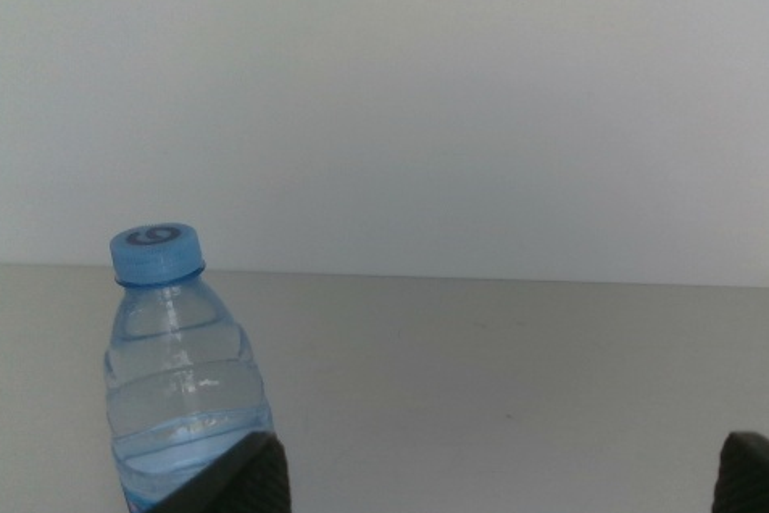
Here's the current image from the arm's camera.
Does the TCP fall short of the bottle after 390 mm along its heading? Nope
The bottle sideways from the fingers: how far? Left by 118 mm
